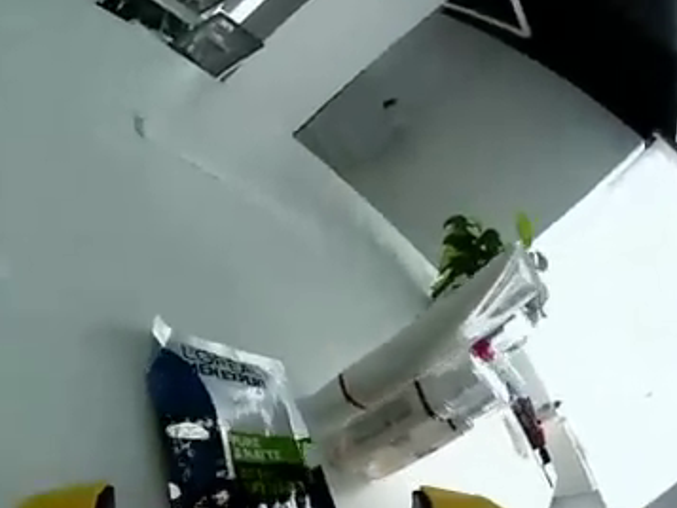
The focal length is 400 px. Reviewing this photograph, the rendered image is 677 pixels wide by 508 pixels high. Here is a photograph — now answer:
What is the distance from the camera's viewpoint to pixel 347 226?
829mm

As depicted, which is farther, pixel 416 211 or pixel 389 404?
pixel 416 211

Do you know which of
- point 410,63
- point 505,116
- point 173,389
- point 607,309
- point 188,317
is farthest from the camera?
point 410,63

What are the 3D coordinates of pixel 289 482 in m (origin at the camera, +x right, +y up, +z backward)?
(-0.025, -0.129, -0.200)

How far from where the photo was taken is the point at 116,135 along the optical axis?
32.5 cm

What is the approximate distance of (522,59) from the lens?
2902 millimetres

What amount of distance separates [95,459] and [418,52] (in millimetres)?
3984

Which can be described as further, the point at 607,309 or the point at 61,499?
the point at 607,309

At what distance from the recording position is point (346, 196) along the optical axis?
111.4 centimetres

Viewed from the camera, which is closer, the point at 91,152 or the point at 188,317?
the point at 188,317

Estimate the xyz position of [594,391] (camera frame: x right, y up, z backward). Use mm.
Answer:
(1579, -728, -1944)

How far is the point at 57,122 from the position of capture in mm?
262

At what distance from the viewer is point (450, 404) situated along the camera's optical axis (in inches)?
9.08

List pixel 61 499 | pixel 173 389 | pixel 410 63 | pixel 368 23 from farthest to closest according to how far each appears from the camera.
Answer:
pixel 410 63 → pixel 368 23 → pixel 173 389 → pixel 61 499

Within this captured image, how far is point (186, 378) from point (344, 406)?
0.116 metres

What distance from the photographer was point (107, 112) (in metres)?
0.342

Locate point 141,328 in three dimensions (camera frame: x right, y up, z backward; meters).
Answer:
(-0.107, -0.039, -0.197)

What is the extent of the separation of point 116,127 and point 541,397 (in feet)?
8.044

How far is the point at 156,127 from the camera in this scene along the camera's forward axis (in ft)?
1.348

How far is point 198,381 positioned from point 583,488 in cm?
248.7

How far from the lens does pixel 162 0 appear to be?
1.829 meters

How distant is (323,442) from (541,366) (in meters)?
2.385

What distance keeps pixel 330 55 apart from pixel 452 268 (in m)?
2.315
